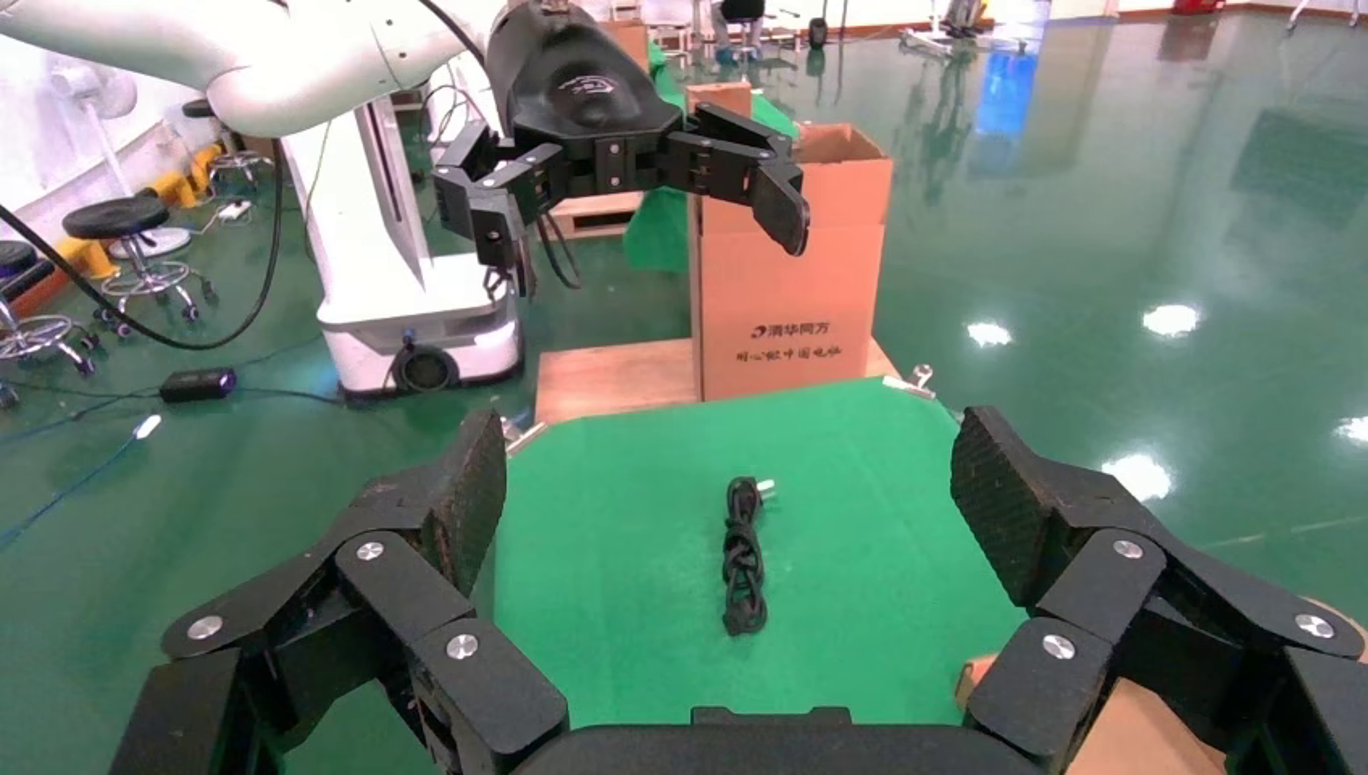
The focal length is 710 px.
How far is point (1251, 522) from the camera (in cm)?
152.1
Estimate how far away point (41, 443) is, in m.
2.12
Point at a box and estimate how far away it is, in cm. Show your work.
Position in the image: (781, 305)
Edges: (690, 264), (879, 259)
Apparent size = sqrt((879 - 690)**2 + (264 - 259)**2) = 189 px
Physical size ~ 41.6 cm
Distance = focal length * physical size / apparent size = 710 * 41.6 / 189 = 156.3 cm
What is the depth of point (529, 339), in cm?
245.6
